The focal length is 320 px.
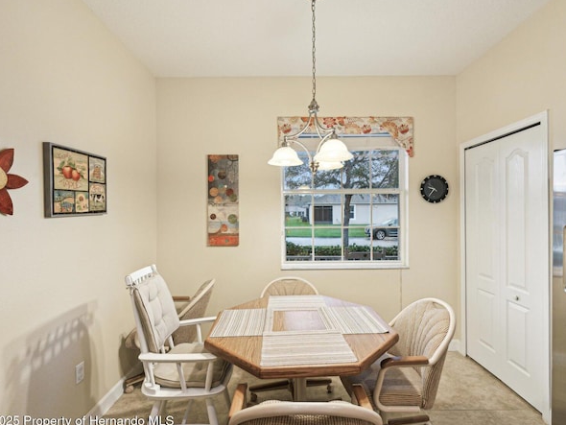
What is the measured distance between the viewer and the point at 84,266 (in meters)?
2.11

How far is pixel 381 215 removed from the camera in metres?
3.41

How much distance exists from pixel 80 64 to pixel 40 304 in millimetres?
1496

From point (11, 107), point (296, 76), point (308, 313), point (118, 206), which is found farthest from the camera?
point (296, 76)

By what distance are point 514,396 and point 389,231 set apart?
168 cm

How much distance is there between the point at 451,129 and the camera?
324 cm

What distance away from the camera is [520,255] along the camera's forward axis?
94.8 inches

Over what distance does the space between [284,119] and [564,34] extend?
2.18 metres

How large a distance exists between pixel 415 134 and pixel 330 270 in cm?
164

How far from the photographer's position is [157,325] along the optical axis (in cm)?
188

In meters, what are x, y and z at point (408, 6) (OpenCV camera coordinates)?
(0.85, -1.40, 2.15)

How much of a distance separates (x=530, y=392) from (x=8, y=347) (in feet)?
10.7

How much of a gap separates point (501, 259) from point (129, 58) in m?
3.56

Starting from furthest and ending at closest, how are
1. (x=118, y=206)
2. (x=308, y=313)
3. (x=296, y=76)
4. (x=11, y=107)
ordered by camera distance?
(x=296, y=76) → (x=118, y=206) → (x=308, y=313) → (x=11, y=107)

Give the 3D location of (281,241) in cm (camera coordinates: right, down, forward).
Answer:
(-1, 30, 327)

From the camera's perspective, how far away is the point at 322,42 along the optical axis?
8.53 feet

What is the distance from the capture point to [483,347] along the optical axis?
2873 millimetres

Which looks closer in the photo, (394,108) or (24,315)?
(24,315)

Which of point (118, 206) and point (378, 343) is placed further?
point (118, 206)

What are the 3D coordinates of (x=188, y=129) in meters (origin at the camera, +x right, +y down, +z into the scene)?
(-0.97, -0.86, 3.28)

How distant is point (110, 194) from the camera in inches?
96.4

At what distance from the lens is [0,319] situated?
1.48 metres

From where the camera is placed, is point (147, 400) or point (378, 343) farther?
point (147, 400)
